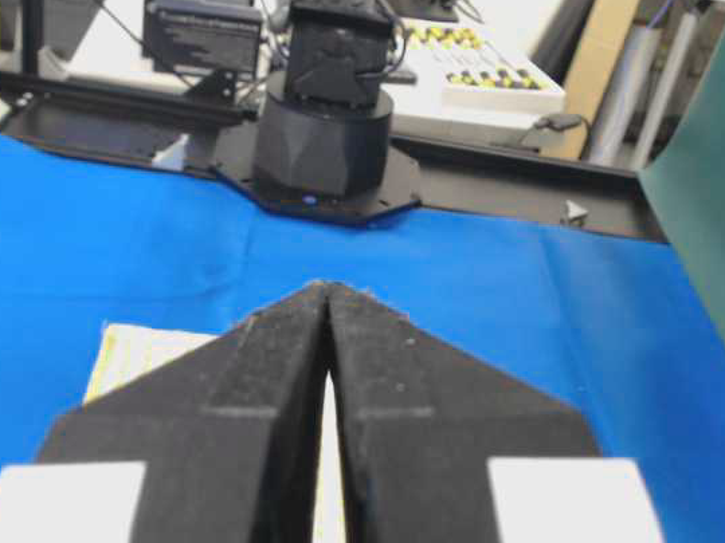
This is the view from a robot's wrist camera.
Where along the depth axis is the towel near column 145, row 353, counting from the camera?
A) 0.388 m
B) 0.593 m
B
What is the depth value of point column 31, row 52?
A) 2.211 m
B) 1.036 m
B
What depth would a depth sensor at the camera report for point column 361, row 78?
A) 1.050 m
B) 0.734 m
B
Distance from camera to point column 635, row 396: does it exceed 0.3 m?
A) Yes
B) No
A
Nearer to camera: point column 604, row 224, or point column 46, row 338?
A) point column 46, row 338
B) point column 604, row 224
A
